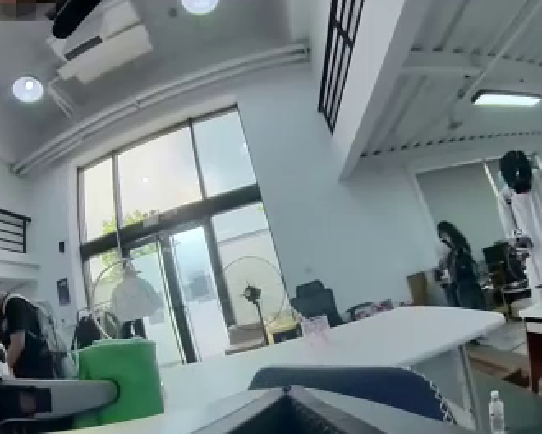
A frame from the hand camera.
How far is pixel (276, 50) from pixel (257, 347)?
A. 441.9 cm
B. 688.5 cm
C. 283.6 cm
A.
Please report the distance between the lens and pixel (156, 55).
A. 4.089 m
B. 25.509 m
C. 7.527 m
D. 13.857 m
A.
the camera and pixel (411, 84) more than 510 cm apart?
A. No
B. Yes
A.
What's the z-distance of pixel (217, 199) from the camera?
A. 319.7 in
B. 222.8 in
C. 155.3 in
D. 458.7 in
C.
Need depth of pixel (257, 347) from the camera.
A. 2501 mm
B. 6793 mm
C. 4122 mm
A.
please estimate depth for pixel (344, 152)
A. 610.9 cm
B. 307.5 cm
B.
